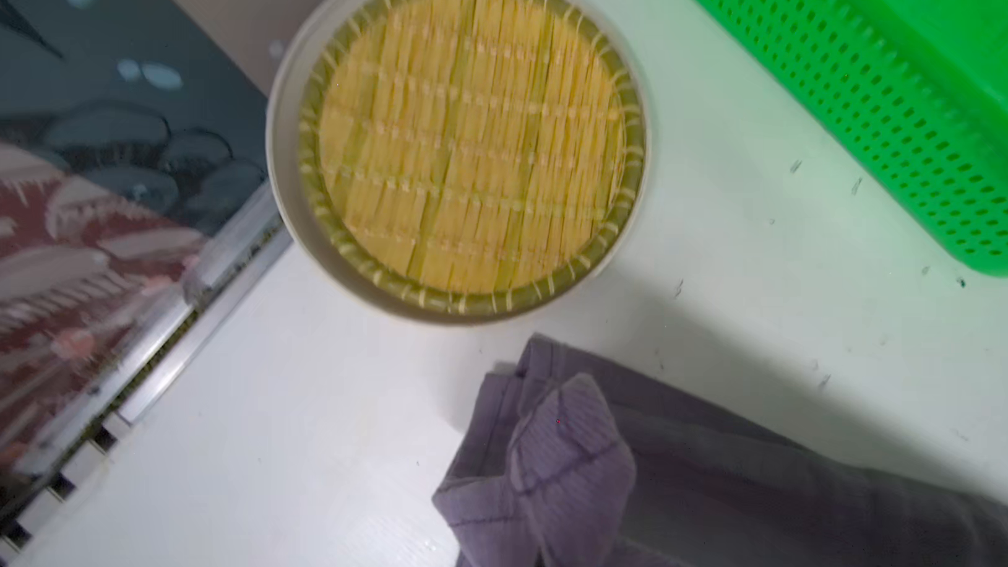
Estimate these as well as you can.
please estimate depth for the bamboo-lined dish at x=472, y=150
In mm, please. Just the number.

233

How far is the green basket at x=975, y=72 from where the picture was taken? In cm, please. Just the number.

16.0

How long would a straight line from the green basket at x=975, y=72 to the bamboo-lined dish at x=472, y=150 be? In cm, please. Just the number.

22.2

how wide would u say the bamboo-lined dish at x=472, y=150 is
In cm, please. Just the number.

18.1

